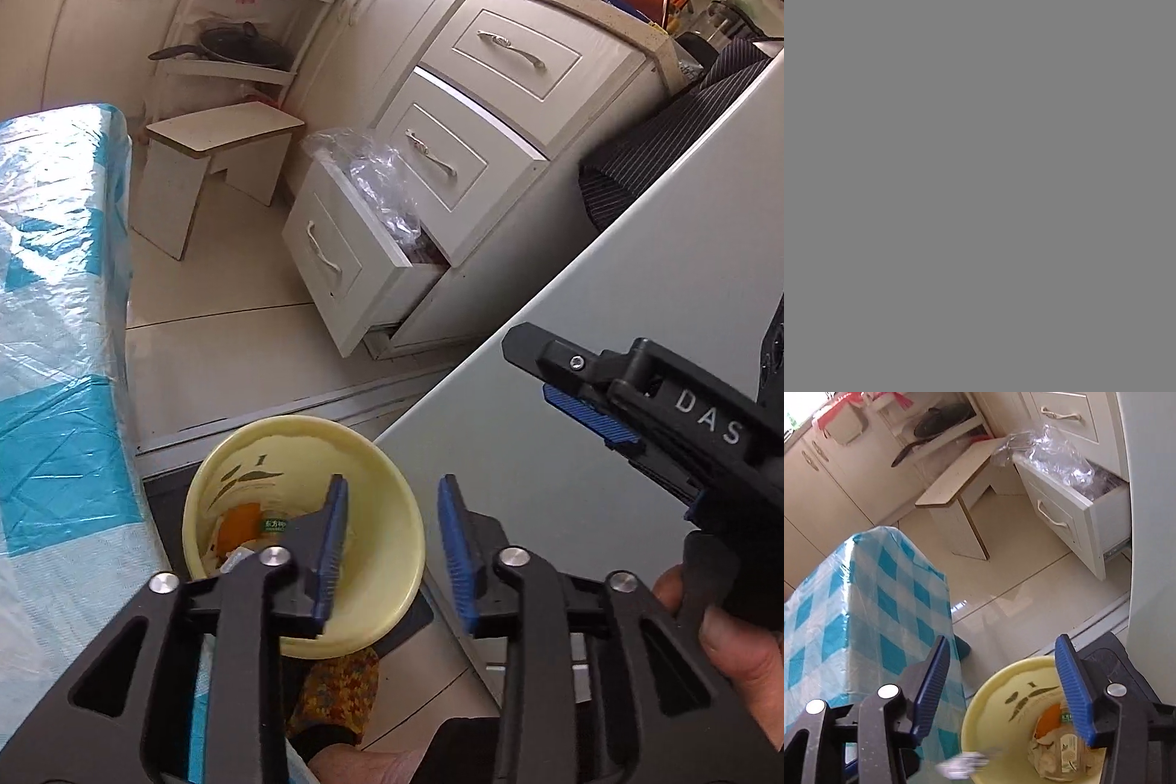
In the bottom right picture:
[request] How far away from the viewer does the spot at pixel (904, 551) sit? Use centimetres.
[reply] 58.5 cm
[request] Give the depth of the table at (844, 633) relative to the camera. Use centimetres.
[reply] 26.8 cm
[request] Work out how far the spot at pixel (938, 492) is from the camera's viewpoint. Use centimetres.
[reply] 75.0 cm
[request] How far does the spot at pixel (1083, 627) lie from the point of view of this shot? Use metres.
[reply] 0.588 m
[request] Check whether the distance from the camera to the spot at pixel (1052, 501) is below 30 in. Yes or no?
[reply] yes
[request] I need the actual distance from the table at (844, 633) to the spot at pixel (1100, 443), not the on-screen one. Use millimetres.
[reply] 486 mm
